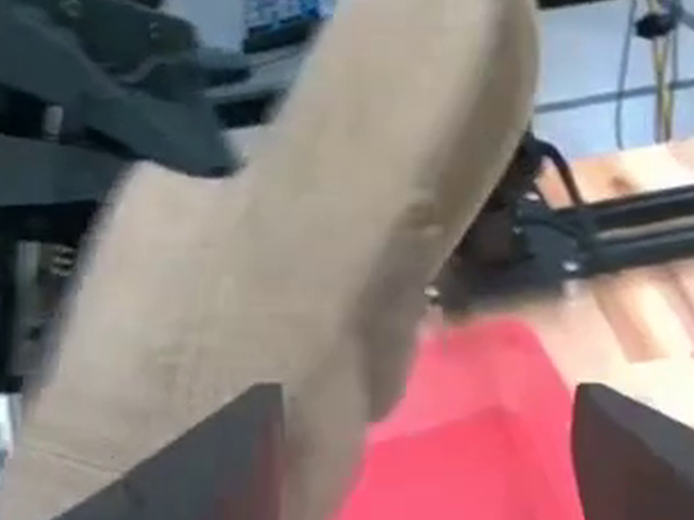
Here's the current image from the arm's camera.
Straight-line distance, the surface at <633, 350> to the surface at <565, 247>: 4 in.
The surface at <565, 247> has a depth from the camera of 22 in.
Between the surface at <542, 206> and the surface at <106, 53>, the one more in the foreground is the surface at <106, 53>.
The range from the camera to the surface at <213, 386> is 6 in.
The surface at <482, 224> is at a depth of 22 in.
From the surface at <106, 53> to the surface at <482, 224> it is 16 in.
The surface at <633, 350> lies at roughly 20 in from the camera.
